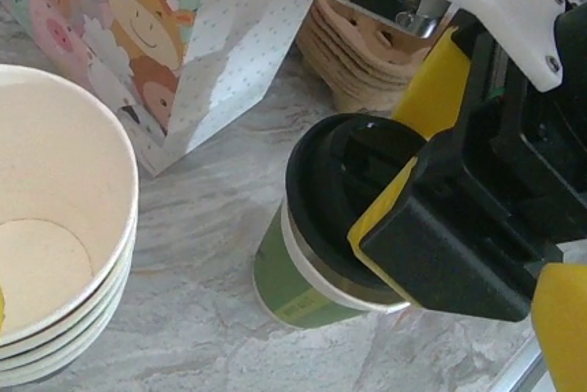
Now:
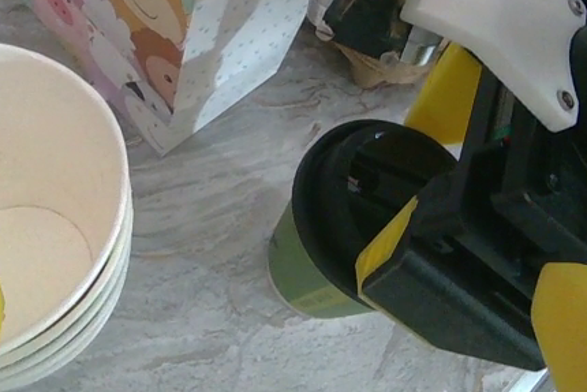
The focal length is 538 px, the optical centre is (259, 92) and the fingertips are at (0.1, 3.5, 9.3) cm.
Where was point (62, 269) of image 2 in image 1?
[62, 277]
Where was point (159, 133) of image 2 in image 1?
[152, 154]
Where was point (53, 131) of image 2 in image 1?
[65, 147]
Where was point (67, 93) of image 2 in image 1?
[81, 112]
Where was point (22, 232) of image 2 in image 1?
[27, 243]
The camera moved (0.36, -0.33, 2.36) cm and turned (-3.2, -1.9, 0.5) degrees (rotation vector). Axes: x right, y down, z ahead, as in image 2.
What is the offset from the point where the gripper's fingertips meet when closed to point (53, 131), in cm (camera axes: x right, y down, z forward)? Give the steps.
In image 1: (65, 147)
Lens distortion: small
Corrected for the turn = (65, 147) rotated by (3.2, 1.9, -0.5) degrees = (86, 118)
Parallax in x = 86 - 53 = 33 px
Pixels from centre = 86 - 259 = -173 px
Depth = (focal length * move right - pixels from centre * move ahead) / parallax = (538 * 0.36 - (-173) * 2.36) / 33 = (193.68 - (-408.28)) / 33 = 601.96 / 33 = 18.2 cm
Right of the camera = (x - centre x) * depth / focal length = (53 - 259) * 18.2 / 538 = -7.0 cm
Down from the camera = (y - centre y) * depth / focal length = (131 - 92) * 18.2 / 538 = 1.3 cm
Offset = (right, down, depth) - fingertips = (-7.0, 1.3, 18.2) - (0.1, 3.5, 9.3) = (-7.1, -2.2, 8.9) cm
Between the fingers? no
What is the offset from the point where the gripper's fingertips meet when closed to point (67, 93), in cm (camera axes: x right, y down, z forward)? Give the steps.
In image 1: (81, 112)
Lens distortion: small
Corrected for the turn = (81, 112) rotated by (3.2, 1.9, -0.5) degrees = (101, 83)
Parallax in x = 101 - 67 = 34 px
Pixels from centre = 101 - 259 = -158 px
Depth = (focal length * move right - pixels from centre * move ahead) / parallax = (538 * 0.36 - (-158) * 2.36) / 34 = (193.68 - (-372.88)) / 34 = 566.56 / 34 = 16.7 cm
Right of the camera = (x - centre x) * depth / focal length = (67 - 259) * 16.7 / 538 = -6.0 cm
Down from the camera = (y - centre y) * depth / focal length = (93 - 92) * 16.7 / 538 = 0.0 cm
Offset = (right, down, depth) - fingertips = (-6.0, 0.0, 16.7) - (0.1, 3.5, 9.3) = (-6.1, -3.5, 7.4) cm
Between the fingers? no
